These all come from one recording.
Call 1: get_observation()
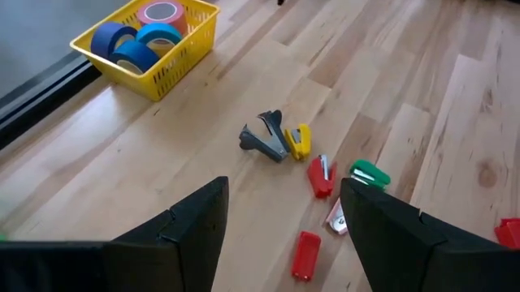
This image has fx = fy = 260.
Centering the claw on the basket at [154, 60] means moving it 13 centimetres to the left and 5 centimetres up.
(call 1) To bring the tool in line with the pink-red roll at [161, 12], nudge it left.
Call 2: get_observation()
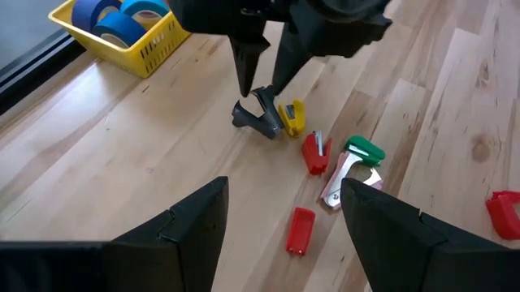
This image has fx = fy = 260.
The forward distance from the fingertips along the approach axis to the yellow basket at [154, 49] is 22 centimetres.
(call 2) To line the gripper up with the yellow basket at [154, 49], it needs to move 13 centimetres to the left.
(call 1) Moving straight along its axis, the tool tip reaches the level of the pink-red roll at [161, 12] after 29 centimetres.
